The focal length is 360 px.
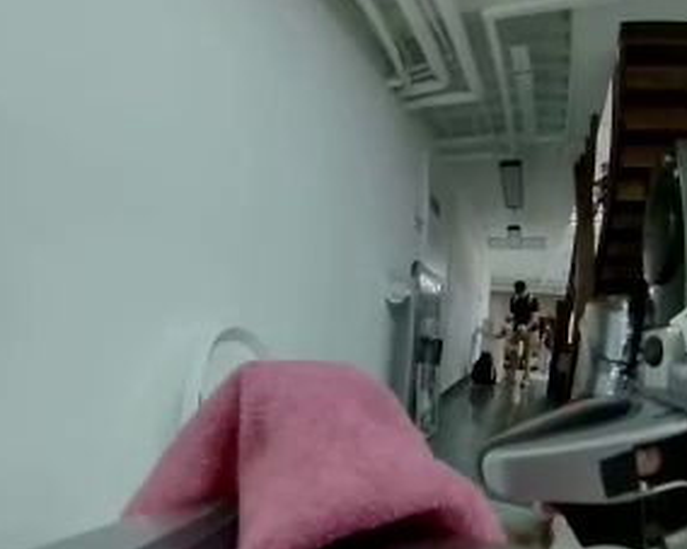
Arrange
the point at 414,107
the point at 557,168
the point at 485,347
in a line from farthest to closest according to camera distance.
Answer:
the point at 485,347
the point at 557,168
the point at 414,107

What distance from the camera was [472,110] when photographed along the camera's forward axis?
9.292 ft

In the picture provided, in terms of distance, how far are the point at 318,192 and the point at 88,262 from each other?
1.011m

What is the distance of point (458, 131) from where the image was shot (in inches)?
126.69

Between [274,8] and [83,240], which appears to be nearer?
[83,240]

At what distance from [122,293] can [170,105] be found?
1.672ft

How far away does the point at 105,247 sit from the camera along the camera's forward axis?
0.675 metres

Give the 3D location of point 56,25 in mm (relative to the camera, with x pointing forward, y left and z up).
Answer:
(549, 561, 563)

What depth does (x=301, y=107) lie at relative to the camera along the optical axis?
139.5cm

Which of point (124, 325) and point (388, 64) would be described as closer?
point (124, 325)

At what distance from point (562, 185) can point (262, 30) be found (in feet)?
12.204

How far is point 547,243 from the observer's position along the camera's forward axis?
509.9cm

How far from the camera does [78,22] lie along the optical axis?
0.594 meters

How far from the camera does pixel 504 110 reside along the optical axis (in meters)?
2.685

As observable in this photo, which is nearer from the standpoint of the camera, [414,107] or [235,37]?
[235,37]

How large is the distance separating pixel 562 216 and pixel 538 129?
2.030 meters

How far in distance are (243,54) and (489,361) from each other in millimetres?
5374

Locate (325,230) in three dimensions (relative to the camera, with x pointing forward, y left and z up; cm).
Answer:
(155.2, 7.3, 18.4)

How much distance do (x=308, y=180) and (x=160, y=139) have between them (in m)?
0.692

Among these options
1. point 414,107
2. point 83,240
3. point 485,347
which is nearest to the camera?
point 83,240

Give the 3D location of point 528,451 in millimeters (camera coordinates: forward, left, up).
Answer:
(170, -96, -84)

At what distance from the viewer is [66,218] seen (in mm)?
594

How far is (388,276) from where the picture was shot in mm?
2231
